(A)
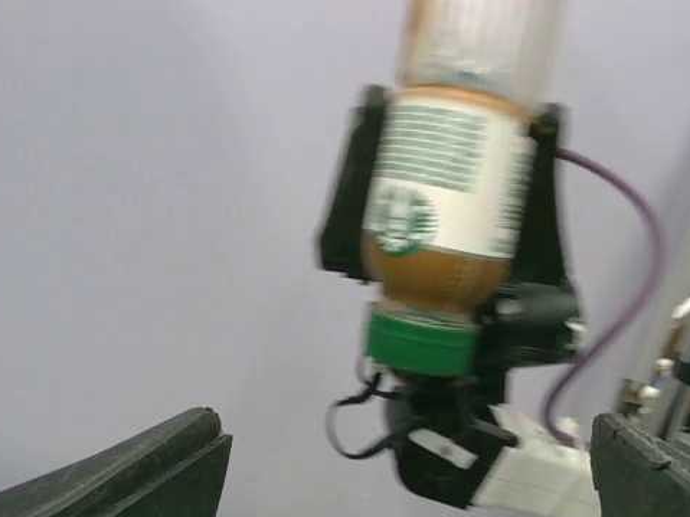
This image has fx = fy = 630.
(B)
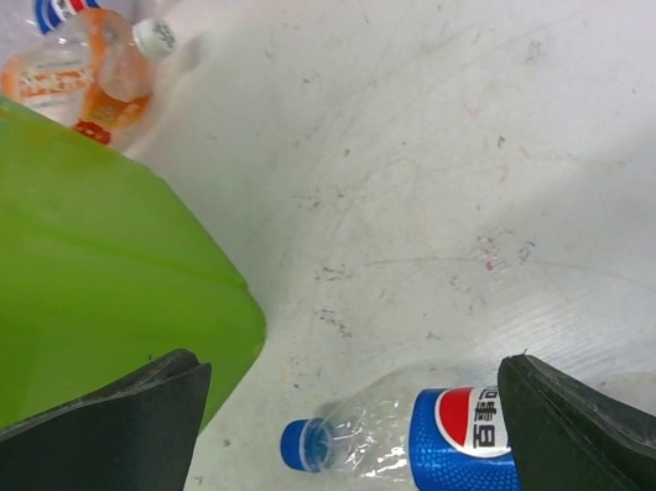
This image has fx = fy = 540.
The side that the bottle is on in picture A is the right.
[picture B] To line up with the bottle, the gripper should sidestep left.
